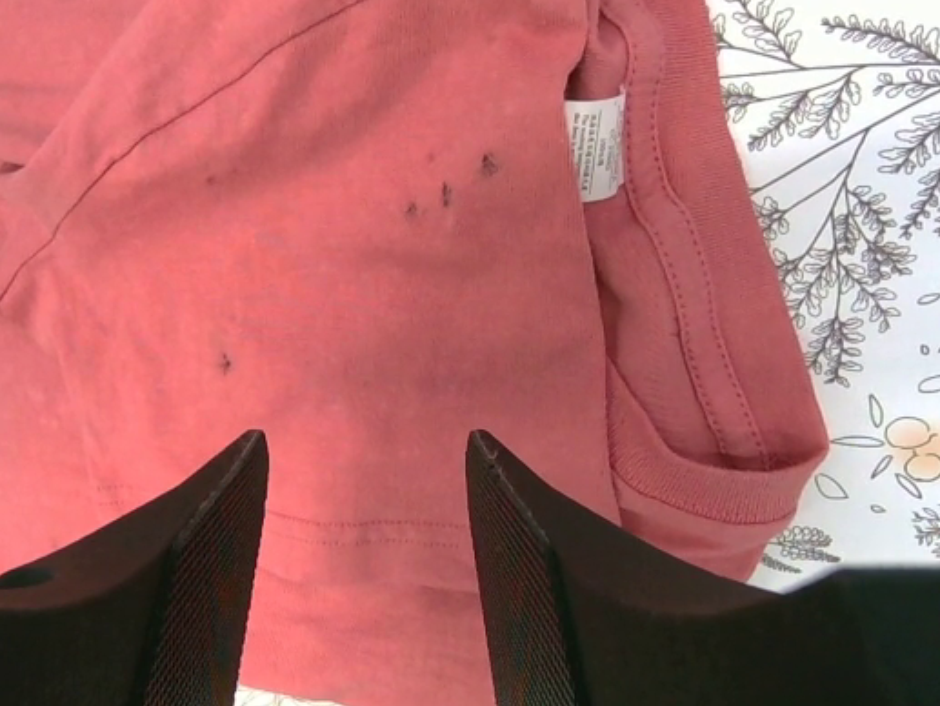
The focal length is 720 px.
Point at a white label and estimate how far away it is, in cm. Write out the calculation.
Pixel: (595, 122)
Opposite edges: (595, 100), (595, 201)
Size in pixels = 201 − 100 = 101 px
Actual size ≈ 2.5 cm
Depth = focal length × actual size ÷ size in pixels = 720 × 2.5 ÷ 101 = 17.8 cm
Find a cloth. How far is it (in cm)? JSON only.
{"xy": [155, 186], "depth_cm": 21.1}
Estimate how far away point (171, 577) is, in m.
0.080
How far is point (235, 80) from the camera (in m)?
0.195
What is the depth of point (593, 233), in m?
0.185
